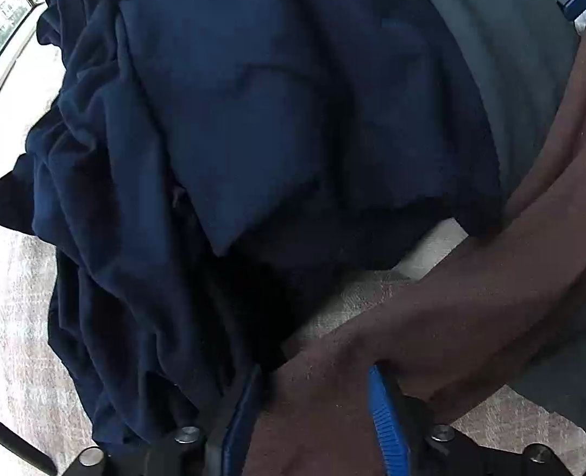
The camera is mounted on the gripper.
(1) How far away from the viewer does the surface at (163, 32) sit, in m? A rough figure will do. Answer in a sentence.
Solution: The surface at (163, 32) has a depth from the camera of 0.12 m.
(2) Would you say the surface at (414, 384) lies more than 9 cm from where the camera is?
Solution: Yes
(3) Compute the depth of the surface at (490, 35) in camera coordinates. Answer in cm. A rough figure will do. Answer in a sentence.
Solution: The range from the camera to the surface at (490, 35) is 9 cm.
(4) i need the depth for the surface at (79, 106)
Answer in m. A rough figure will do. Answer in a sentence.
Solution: Seen from the camera, the surface at (79, 106) lies at a depth of 0.14 m.
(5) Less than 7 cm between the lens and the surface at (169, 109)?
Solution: No
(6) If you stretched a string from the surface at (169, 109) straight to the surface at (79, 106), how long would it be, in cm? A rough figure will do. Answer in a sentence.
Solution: Measured in 3D, the distance from the surface at (169, 109) to the surface at (79, 106) is 7 cm.
